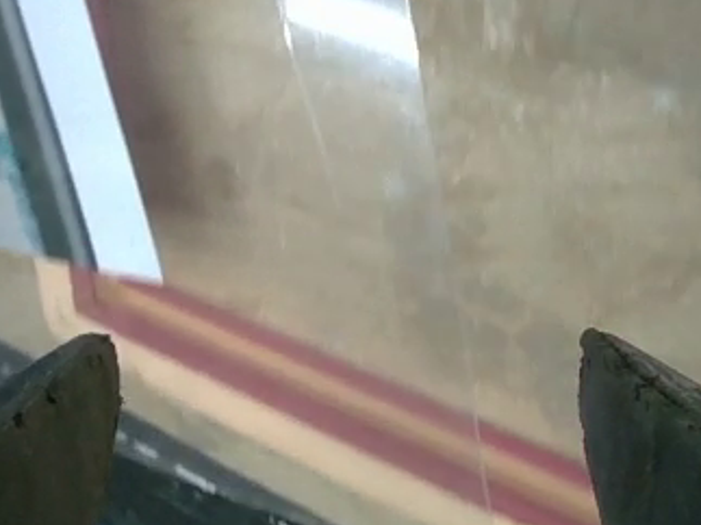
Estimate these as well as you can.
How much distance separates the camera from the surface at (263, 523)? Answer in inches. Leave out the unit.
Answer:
12.5
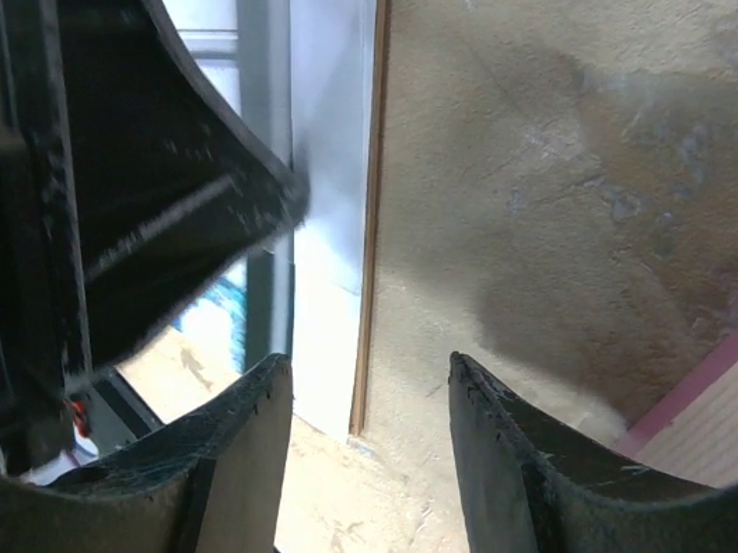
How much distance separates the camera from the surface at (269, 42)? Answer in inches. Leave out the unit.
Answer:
6.1
